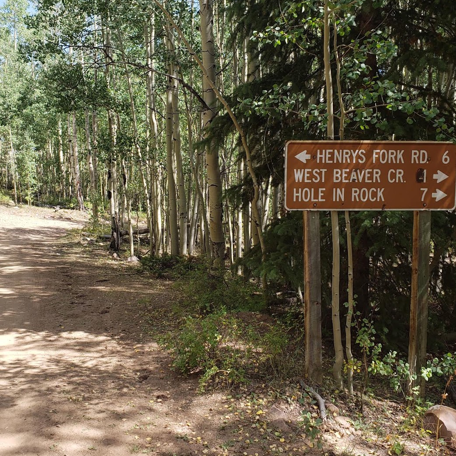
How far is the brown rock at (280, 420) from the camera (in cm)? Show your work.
Edge pixels: (267, 412), (291, 429)
Physical size ~ 26.9 cm
Size in pixels = sqrt((291 - 267)**2 + (429 - 412)**2) = 29 px
Focal length ~ 440 px
Distance = focal length * physical size / size in pixels = 440 * 26.9 / 29 = 408.1 cm
